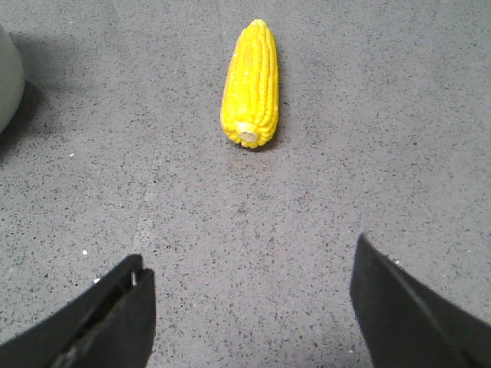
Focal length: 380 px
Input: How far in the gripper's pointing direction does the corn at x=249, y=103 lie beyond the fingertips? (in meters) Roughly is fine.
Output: 0.23 m
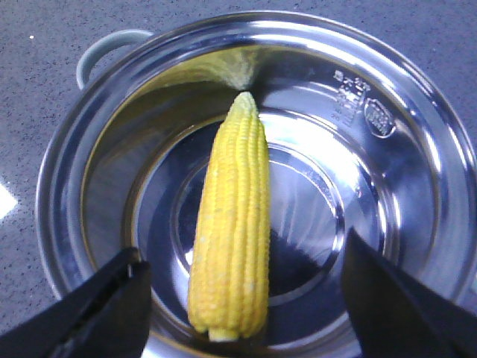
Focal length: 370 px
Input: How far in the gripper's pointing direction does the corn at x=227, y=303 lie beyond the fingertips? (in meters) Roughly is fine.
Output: 0.06 m
